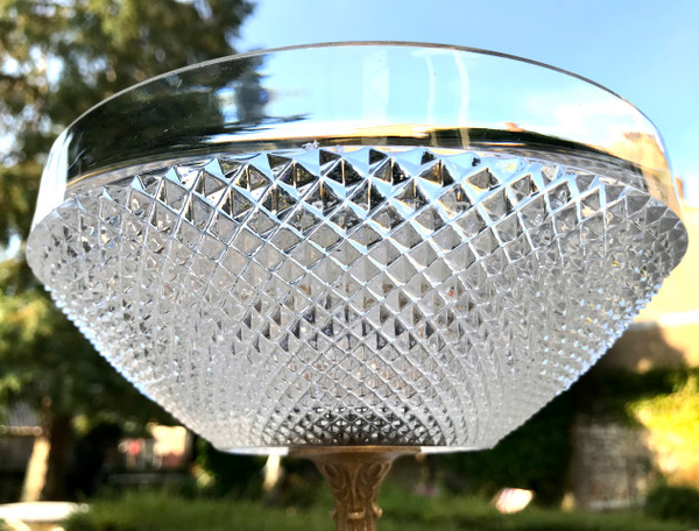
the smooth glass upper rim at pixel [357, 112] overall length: 185 mm
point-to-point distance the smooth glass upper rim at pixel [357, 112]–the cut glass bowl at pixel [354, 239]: 42 mm
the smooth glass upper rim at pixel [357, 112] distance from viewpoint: 338 mm
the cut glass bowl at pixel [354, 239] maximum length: 216 mm
